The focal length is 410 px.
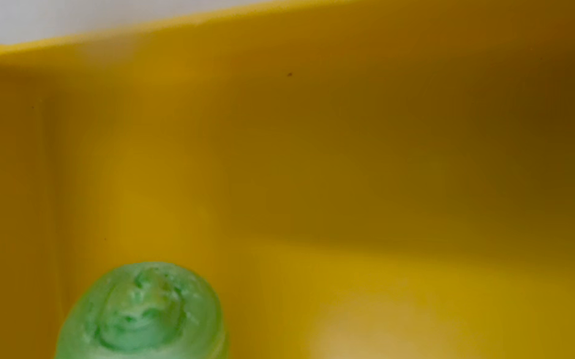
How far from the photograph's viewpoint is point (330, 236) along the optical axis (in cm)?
12.7

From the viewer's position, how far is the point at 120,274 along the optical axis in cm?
7.3

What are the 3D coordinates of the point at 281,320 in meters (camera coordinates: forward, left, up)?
(0.135, 0.003, -0.042)

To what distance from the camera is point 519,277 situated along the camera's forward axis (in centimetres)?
11.7

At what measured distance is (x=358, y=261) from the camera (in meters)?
0.126

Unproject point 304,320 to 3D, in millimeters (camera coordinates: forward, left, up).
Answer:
(133, -4, -41)

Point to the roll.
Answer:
(139, 351)

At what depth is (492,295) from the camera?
0.119 meters

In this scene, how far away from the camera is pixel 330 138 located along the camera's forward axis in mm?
123

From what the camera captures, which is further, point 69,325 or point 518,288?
point 518,288

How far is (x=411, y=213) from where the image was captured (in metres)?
0.121

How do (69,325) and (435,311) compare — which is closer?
(69,325)

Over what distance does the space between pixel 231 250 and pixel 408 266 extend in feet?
0.164

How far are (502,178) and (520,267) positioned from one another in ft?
0.066

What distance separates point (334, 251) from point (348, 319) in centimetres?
2.0

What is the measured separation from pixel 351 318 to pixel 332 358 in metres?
0.014

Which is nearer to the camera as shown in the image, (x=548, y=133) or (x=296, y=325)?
(x=548, y=133)

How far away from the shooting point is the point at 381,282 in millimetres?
125
